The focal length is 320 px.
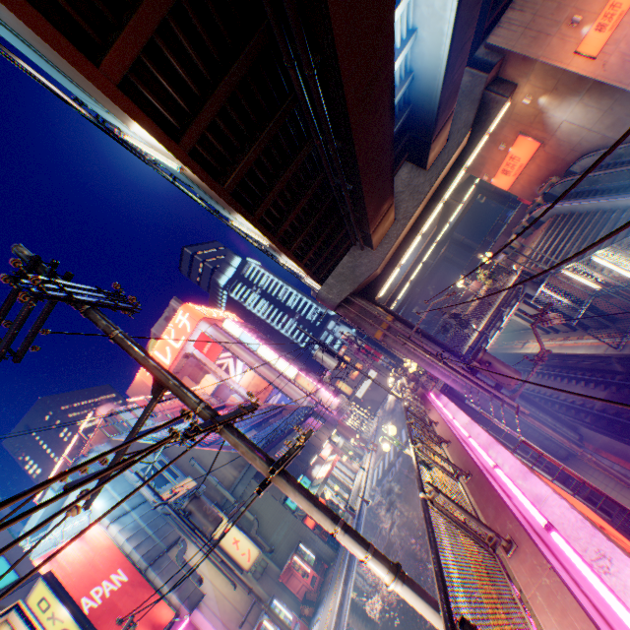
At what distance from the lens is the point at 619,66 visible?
1606cm

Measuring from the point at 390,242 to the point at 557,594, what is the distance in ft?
54.6

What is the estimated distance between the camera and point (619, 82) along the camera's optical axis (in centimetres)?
1598

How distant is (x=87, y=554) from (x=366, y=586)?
10843 mm

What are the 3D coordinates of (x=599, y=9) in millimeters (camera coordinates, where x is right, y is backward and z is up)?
(14998, -16578, 16086)

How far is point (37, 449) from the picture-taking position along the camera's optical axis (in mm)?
60250

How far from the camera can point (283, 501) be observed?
19656mm

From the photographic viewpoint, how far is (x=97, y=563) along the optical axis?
1223 centimetres

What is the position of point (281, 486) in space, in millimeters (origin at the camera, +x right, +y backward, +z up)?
(-422, -3914, -2134)

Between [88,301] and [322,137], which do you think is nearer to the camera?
[88,301]

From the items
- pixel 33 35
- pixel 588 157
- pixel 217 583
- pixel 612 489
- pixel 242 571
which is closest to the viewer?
pixel 33 35

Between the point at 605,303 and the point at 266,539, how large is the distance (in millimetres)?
24526

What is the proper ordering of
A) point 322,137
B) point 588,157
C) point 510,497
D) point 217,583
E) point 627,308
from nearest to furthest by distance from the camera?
point 510,497 < point 322,137 < point 217,583 < point 627,308 < point 588,157

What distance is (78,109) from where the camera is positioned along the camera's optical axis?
24.2ft

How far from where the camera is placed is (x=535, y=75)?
17766 mm

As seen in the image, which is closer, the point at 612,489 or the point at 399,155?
the point at 612,489

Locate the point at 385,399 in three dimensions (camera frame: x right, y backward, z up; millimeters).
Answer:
(13497, -60406, -16140)

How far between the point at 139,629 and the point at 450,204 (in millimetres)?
37207

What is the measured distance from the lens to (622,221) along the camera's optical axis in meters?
16.4

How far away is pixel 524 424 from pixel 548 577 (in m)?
15.4

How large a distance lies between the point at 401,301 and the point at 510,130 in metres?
32.6

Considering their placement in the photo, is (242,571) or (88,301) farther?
(242,571)

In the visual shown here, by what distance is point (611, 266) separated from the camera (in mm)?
14250
